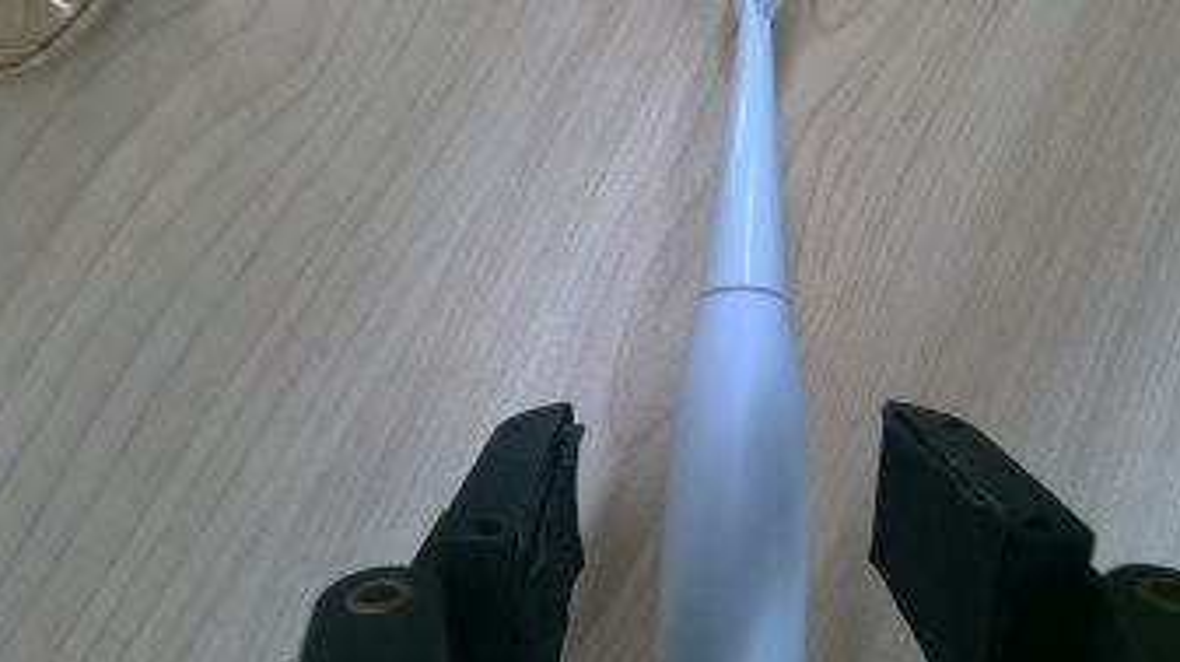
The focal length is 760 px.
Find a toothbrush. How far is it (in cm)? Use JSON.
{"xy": [730, 611], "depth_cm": 11.8}
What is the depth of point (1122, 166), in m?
0.156
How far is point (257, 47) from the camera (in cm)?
15.4
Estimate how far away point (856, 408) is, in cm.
14.6
